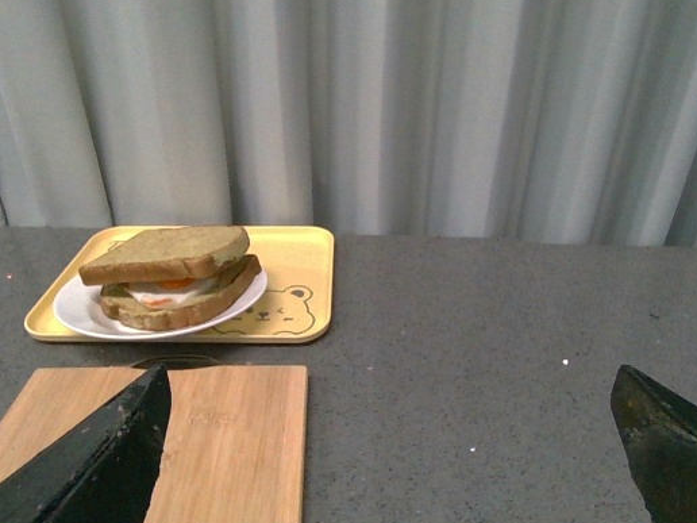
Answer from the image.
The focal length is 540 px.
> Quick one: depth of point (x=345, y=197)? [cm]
I'd say 72.5 centimetres.
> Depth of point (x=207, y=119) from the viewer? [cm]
Approximately 65.3 centimetres.
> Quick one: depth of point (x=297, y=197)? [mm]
Roughly 709 millimetres.
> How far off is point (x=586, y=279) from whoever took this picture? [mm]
Depth: 635 millimetres.
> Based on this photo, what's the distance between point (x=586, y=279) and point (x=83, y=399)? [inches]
Looks like 21.5 inches.
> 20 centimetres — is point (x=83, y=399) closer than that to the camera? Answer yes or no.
no
